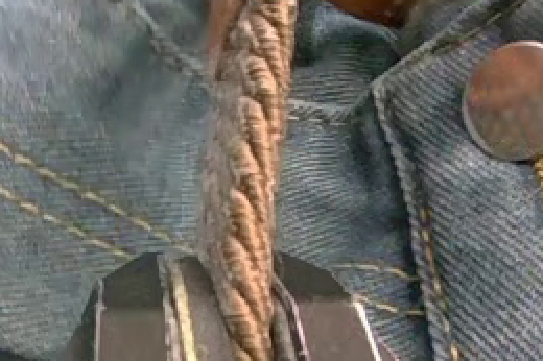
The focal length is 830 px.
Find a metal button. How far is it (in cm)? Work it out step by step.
Position in the image: (523, 88)
Opposite edges: (521, 42), (521, 159)
Apparent size = 159 - 42 = 117 px
True size ≈ 1.7 cm
Distance from the camera = focal length × true size / apparent size = 830 × 1.7 / 117 = 12.1 cm
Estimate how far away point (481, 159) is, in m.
0.121
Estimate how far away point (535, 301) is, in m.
0.109
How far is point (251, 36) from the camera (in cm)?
7.9
